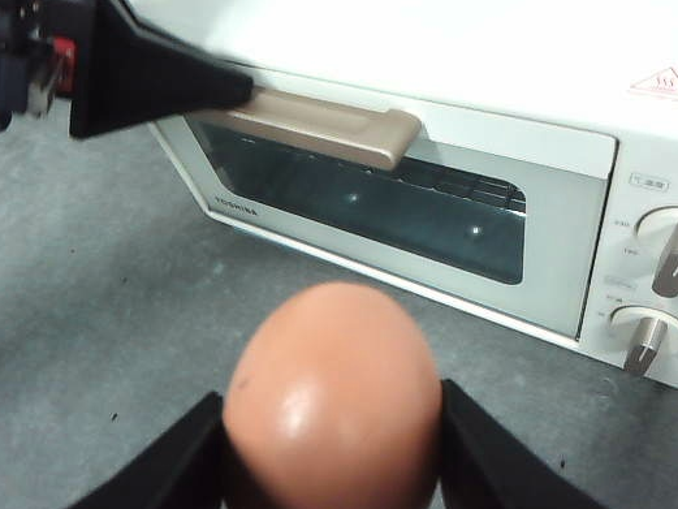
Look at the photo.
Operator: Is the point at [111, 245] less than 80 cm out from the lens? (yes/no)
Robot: yes
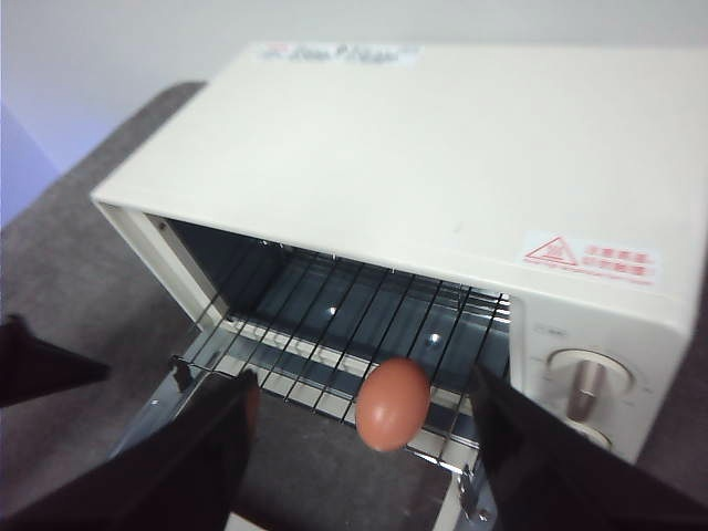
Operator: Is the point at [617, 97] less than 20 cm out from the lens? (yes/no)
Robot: no
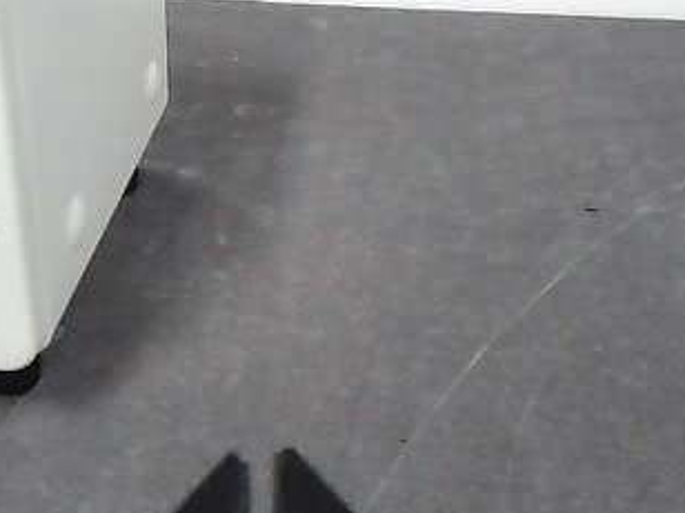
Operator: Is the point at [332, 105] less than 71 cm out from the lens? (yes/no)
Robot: yes
